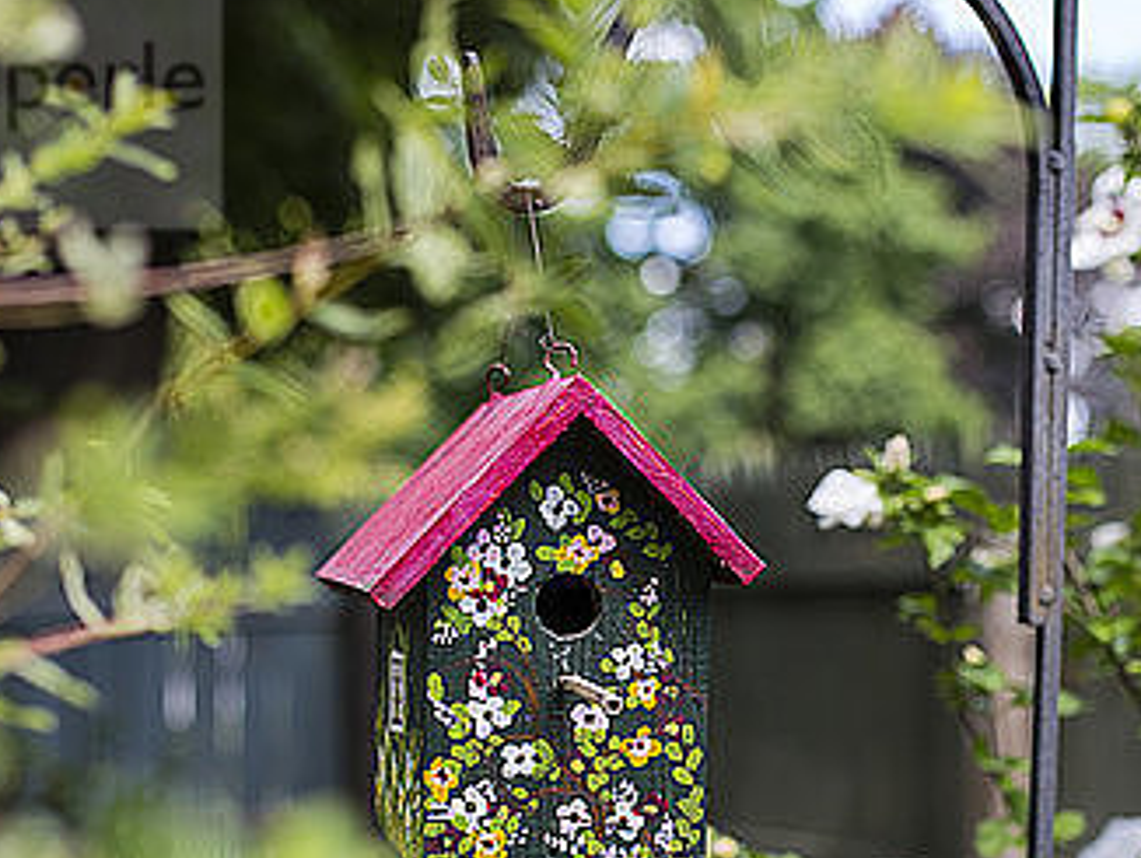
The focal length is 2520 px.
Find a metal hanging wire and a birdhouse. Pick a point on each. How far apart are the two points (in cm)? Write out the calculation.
Metal hanging wire: pixel (533, 225), depth ≈ 100.9 cm
Birdhouse: pixel (544, 646), depth ≈ 110.1 cm
Offset across the image ≈ 16.7 cm
Depth offset = 110.1 - 100.9 = 9.2 cm
Distance = √(offset across the image² + depth offset²) = √(16.7² + 9.2²) = 19.1 cm
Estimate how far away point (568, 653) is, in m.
1.11
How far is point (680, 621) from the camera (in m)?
1.13
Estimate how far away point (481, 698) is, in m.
1.09
